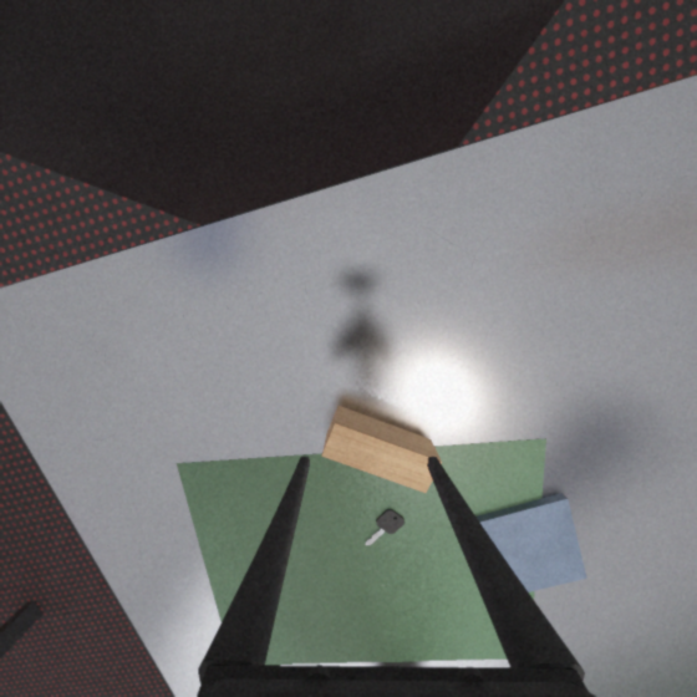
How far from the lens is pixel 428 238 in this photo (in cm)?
22.1

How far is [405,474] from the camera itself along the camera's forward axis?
0.764 feet

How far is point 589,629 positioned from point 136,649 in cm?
237.2

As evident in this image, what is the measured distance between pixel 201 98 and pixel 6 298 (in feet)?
0.99

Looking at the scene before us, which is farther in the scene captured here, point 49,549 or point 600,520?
point 49,549

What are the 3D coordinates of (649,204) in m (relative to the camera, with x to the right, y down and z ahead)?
(0.231, -0.111, 0.209)

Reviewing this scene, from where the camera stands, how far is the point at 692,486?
265mm

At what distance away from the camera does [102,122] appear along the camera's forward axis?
0.33 m

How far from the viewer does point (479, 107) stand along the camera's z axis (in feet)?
1.73

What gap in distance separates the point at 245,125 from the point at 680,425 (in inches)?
24.49

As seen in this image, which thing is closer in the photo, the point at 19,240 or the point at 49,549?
the point at 19,240

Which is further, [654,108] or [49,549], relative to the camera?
[49,549]

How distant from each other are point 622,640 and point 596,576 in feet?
0.34

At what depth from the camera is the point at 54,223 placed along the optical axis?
1.02 meters

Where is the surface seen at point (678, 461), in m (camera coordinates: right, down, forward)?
(0.314, 0.107, 0.259)

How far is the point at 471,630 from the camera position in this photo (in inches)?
12.53

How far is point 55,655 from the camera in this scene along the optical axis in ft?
5.19
